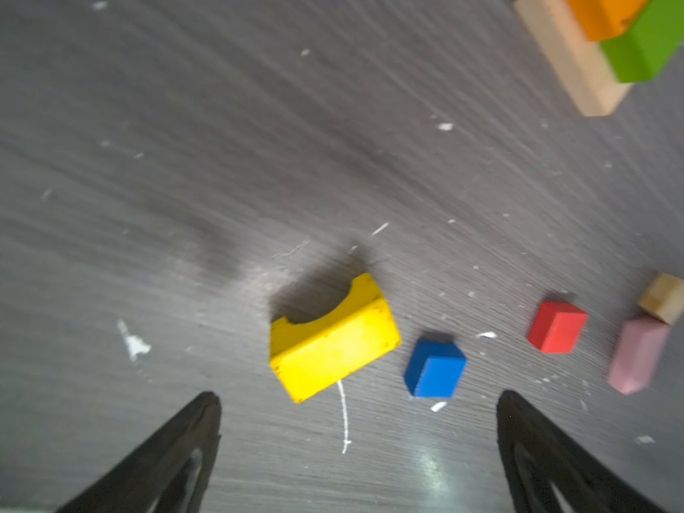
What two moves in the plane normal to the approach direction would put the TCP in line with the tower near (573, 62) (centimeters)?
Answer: That's 10.8 cm right and 10.0 cm up.
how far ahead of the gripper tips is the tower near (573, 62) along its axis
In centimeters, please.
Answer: Around 9.8 cm to go.
